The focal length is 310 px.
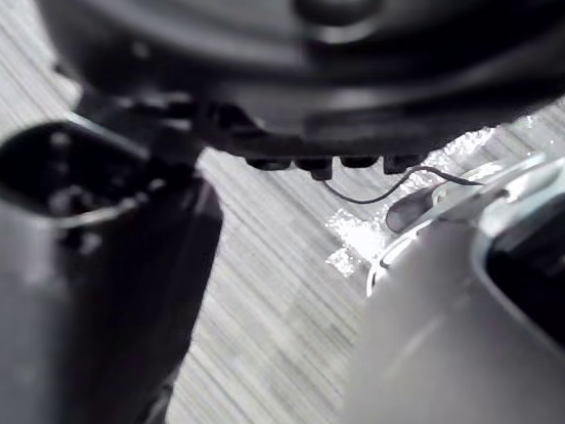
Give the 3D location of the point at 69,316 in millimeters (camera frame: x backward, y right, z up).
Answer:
(-52, -34, -17)

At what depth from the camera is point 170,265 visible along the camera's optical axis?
62 millimetres

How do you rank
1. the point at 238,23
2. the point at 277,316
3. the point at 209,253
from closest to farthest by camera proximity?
the point at 238,23 < the point at 209,253 < the point at 277,316

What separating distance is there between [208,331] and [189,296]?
27.87 inches

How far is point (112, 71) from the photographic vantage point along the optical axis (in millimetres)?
52

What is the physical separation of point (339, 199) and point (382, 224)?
0.098 m

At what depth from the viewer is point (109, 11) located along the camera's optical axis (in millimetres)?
46

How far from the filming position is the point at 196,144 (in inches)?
2.47

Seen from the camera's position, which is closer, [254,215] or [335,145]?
[335,145]

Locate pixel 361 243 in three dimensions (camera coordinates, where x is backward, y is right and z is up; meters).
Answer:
(-0.582, 0.155, -0.061)

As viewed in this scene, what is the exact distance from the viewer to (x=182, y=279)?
0.066 meters

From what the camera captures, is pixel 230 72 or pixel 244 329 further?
pixel 244 329

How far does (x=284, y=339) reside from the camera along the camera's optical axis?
2.097 feet

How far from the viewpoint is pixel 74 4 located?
4.7 centimetres

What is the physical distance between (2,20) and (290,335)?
3.278 ft

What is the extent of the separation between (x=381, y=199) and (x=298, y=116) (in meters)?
0.552

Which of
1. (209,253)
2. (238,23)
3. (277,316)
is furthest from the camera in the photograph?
(277,316)

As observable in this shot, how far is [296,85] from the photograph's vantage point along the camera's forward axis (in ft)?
0.161

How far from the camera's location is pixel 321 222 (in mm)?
617

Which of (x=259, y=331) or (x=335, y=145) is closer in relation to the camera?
(x=335, y=145)

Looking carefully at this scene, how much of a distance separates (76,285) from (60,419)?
0.087ft

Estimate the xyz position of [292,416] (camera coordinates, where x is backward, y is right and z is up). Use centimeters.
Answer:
(-62.6, 2.1, -42.7)
